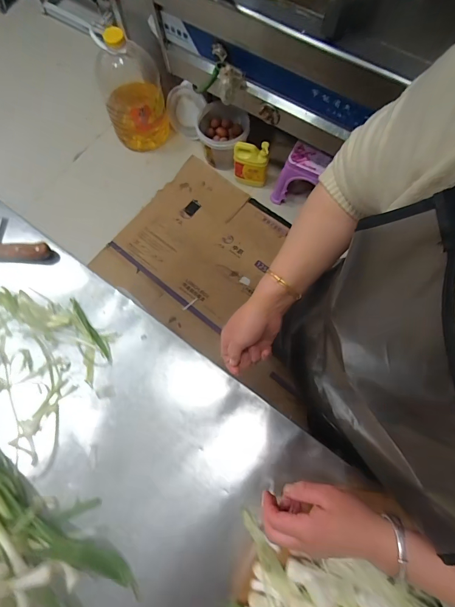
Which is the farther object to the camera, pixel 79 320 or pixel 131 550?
pixel 79 320

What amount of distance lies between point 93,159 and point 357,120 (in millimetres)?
1365

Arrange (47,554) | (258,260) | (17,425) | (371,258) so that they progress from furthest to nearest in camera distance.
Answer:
(258,260) > (17,425) > (47,554) > (371,258)

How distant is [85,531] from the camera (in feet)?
1.800

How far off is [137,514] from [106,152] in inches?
68.74

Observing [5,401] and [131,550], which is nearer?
[131,550]

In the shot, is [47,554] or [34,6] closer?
[47,554]

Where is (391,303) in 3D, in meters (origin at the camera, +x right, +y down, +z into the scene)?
(0.119, 0.000, 0.250)

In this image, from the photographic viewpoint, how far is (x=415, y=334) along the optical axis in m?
0.231

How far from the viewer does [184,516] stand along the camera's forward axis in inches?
21.93

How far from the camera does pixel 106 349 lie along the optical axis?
2.092 feet

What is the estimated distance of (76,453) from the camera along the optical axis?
0.580m

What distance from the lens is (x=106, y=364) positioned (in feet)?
2.067

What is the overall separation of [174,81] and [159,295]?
0.998 m

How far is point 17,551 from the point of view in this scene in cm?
50.5

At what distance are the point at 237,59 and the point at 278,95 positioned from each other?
0.620 feet

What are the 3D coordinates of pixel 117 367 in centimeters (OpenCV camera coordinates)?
(-20.0, 11.6, 62.8)

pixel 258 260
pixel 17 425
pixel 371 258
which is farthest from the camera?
pixel 258 260

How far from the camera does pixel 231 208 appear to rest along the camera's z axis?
5.443 feet

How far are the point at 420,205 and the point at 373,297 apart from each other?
72 mm

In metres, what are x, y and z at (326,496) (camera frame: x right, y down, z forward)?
(0.108, 0.209, 0.374)

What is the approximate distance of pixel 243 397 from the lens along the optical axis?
61.3 centimetres

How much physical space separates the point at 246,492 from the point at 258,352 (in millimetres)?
250
